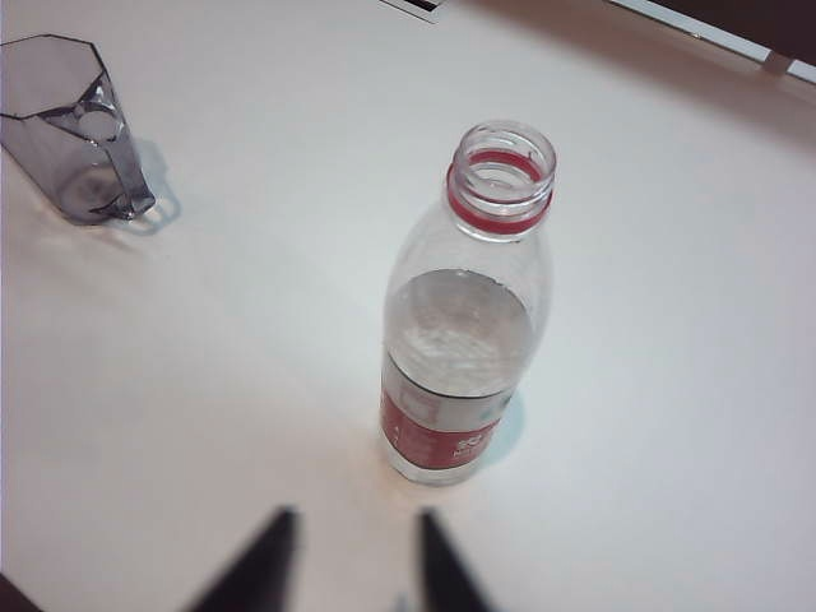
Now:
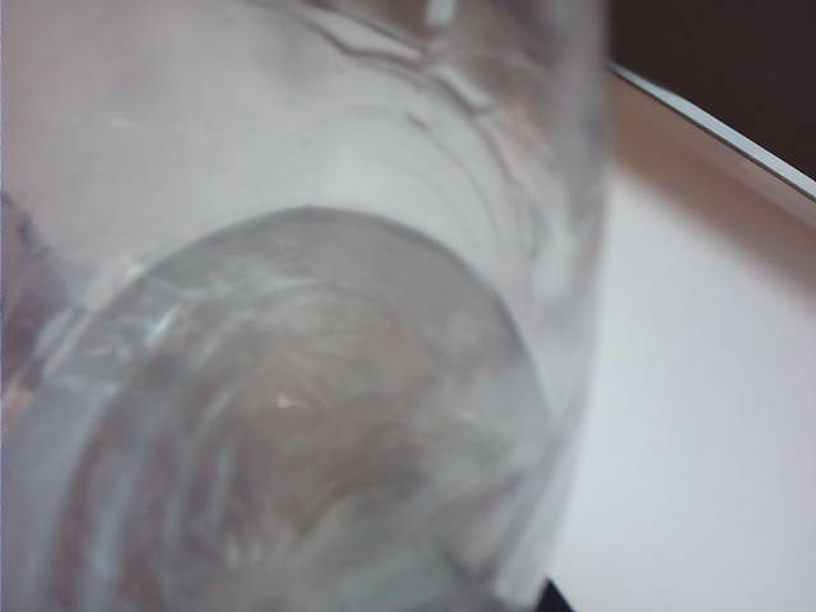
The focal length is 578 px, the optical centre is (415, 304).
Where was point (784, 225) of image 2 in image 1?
[706, 69]
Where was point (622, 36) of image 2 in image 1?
out of view
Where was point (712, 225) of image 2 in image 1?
[641, 74]
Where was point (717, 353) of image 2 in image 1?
[649, 159]
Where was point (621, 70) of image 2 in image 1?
out of view
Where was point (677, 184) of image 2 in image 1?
[610, 49]
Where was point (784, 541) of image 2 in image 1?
[715, 278]
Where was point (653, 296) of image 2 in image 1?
[593, 126]
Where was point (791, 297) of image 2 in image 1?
[713, 117]
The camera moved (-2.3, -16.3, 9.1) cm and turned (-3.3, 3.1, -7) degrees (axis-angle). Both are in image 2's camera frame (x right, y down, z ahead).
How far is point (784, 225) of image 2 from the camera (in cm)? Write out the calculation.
Match in image 1: (706, 69)
Lens distortion: small
Without the rotation = (706, 69) rotated by (3.3, -3.1, 7) degrees = (702, 72)
Parallax in y = 72 - 225 = -153 px
Pixels from centre = 72 - 304 = -232 px
Depth = (focal length * move down - pixels from centre * move ahead) / parallax = (578 * (-16.3) - (-232) * 9.1) / (-153) = (-9421.4 - (-2111.2)) / (-153) = -7310.2 / (-153) = 47.8 cm
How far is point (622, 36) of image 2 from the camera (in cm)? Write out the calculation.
Match in image 1: out of view, so can't triangulate
Depth: about 49.4 cm
